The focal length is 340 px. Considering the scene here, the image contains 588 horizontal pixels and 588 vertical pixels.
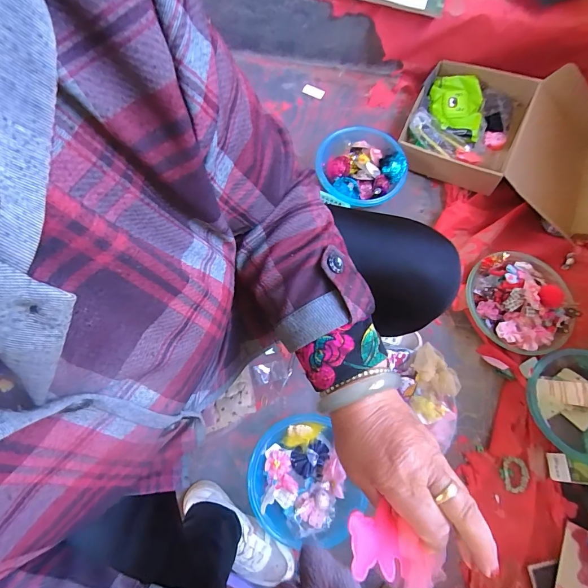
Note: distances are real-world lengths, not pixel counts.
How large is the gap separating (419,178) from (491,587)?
0.911 metres

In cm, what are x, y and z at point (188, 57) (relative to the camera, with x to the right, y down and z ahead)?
(-4.6, -10.3, 14.6)

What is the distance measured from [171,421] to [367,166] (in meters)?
0.778

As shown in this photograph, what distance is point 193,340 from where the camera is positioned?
0.741 feet

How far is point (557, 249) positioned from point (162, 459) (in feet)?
3.212

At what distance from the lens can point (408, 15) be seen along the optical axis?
81.1cm

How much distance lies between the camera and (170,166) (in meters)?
0.161

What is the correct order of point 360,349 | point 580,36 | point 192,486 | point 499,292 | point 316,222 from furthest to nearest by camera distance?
point 580,36 > point 499,292 > point 192,486 > point 316,222 > point 360,349

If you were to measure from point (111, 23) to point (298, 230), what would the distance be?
7.69 inches

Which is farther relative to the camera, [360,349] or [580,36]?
[580,36]

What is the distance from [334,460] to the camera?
2.183ft

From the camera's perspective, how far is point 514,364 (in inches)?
29.14

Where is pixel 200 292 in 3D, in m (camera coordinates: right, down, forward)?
(-0.060, -0.001, 0.216)

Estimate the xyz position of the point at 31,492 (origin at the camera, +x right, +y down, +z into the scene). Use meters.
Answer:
(-0.144, 0.108, 0.183)

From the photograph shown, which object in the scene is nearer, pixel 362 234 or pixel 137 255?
pixel 137 255

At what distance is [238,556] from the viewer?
23.51 inches

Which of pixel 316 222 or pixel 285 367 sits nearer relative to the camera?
pixel 316 222

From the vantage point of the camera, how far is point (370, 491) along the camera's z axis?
251 millimetres

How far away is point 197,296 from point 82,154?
98mm

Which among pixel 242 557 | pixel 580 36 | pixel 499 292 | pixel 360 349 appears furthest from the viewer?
pixel 580 36

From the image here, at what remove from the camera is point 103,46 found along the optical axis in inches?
4.85

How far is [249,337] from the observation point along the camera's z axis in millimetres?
426

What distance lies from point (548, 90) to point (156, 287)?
1.115 m
